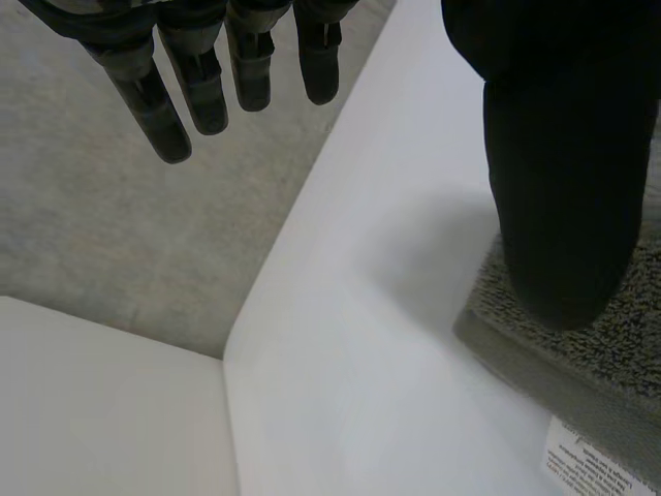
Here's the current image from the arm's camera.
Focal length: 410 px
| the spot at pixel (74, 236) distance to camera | 20.6 in. |
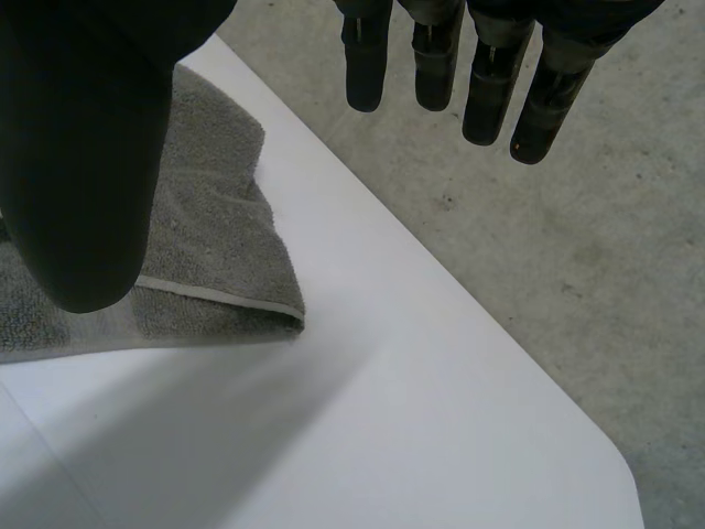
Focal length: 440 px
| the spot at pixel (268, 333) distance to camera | 12.8 in. |
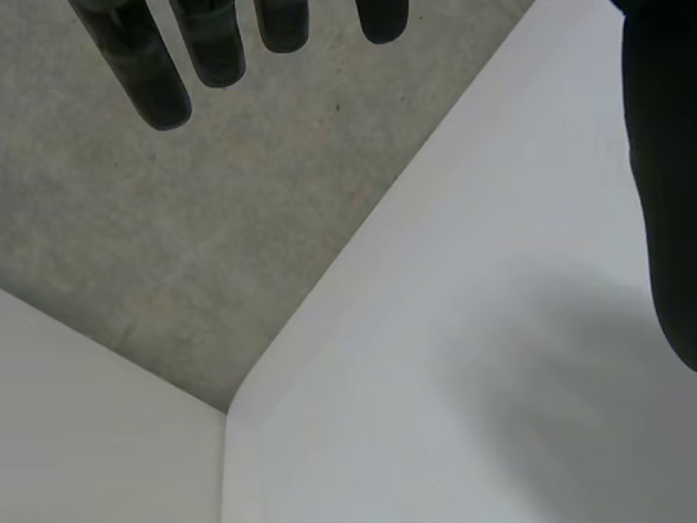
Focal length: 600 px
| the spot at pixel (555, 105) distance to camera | 17.4 in. |
